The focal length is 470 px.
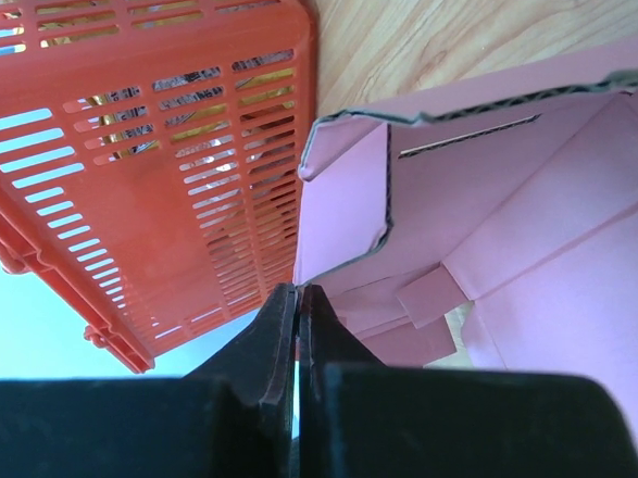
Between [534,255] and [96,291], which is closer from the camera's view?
[534,255]

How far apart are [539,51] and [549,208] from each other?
4.8 centimetres

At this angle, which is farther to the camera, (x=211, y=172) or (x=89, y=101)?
(x=211, y=172)

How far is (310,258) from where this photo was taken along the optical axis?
0.12 m

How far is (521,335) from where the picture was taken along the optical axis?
18.8 cm

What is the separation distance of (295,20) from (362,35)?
6.1cm

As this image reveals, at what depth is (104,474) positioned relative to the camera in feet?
0.10

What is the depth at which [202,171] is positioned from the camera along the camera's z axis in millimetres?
342

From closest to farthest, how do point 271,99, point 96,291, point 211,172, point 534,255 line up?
point 534,255 → point 271,99 → point 211,172 → point 96,291

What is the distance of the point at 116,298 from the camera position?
0.42 m

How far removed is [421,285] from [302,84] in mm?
175

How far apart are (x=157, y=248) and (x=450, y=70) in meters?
0.29

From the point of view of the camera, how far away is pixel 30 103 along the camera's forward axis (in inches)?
9.40

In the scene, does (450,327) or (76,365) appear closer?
(450,327)

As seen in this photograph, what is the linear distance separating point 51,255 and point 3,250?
34 mm

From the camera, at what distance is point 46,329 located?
2.419 ft

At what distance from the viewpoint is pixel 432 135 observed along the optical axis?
11.6 centimetres

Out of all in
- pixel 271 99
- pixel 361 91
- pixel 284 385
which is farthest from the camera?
pixel 271 99

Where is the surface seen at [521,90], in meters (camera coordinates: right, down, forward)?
(0.038, -0.028, 0.089)

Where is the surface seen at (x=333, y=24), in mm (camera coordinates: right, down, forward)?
(8, -126, 275)

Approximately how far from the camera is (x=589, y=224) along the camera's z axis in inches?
5.48

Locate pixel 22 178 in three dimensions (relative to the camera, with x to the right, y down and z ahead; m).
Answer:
(-0.179, -0.036, 0.271)

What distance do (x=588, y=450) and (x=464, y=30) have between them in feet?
0.54
